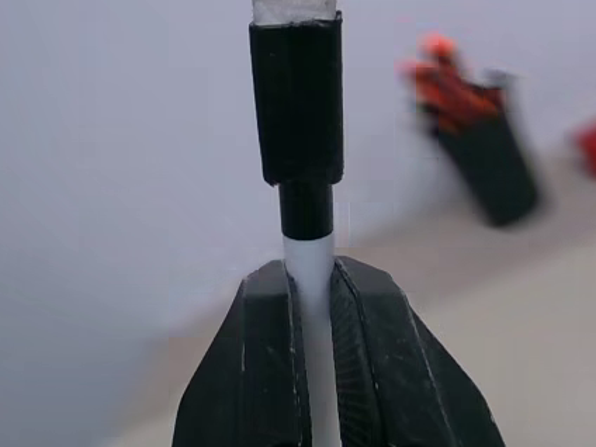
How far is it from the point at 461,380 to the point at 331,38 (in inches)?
1.98

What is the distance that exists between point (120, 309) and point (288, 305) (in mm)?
728

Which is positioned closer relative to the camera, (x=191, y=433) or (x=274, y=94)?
(x=191, y=433)

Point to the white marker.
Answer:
(311, 349)

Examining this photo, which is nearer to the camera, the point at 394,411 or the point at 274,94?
the point at 394,411

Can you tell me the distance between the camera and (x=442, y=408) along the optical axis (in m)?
0.06

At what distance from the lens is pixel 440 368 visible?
0.07 metres

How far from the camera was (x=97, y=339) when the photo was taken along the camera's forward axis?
780 mm

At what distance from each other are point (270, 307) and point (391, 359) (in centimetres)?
2.0

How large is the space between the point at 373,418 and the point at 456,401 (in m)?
0.01

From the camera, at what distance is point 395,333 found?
0.239 ft

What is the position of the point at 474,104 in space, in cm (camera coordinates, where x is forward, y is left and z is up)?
(47.2, -14.6, 9.9)

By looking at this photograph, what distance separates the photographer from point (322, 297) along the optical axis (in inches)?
3.78

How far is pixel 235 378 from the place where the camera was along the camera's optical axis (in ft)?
0.22

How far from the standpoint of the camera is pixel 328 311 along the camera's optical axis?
97 mm

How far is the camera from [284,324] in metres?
0.08

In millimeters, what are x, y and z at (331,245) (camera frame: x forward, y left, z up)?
(95, -6, -4)

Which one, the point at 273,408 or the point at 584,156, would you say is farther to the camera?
the point at 584,156
